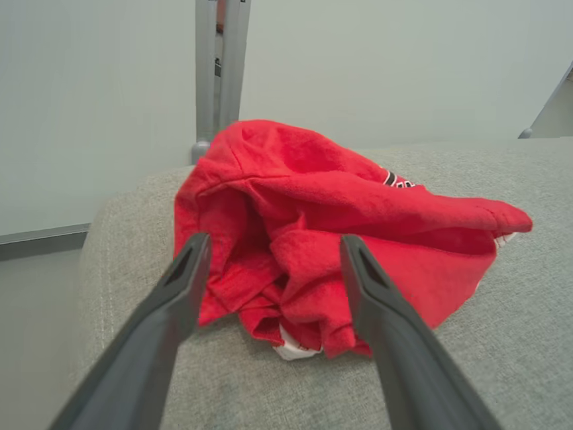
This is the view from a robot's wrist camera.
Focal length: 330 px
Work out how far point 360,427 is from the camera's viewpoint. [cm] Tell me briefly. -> 15.6 cm or so.
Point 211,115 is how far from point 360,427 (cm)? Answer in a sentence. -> I'd say 52.7 cm.
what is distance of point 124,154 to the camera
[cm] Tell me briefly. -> Approximately 54.2 cm.
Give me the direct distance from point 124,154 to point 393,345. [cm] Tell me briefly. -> Around 57.5 cm, point to point.
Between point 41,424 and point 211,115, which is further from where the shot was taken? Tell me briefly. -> Farther: point 211,115
